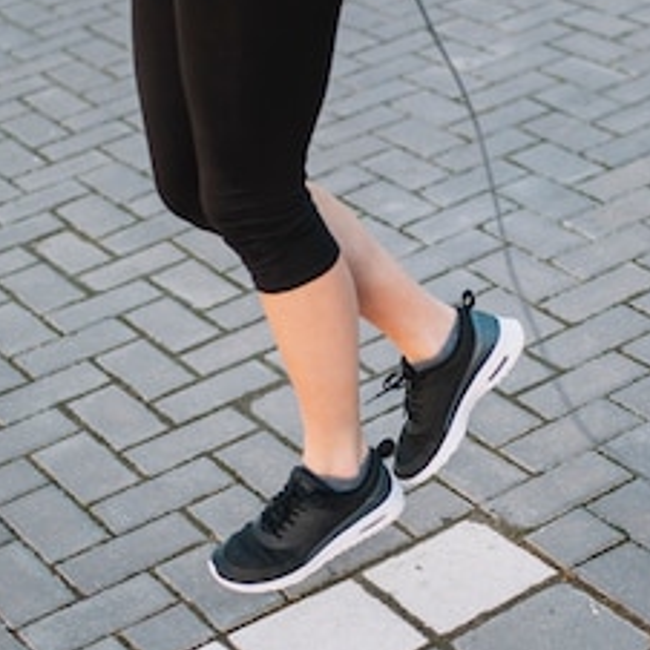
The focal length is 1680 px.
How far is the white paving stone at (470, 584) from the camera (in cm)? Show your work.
Opposite edges: (363, 575), (554, 571)
Actual span ≈ 35.8 cm
Span in the image = √((554 − 363)² + (575 − 571)²) = 191 px
Distance from the camera = focal length × actual span ÷ span in the image = 1680 × 35.8 ÷ 191 = 314.9 cm
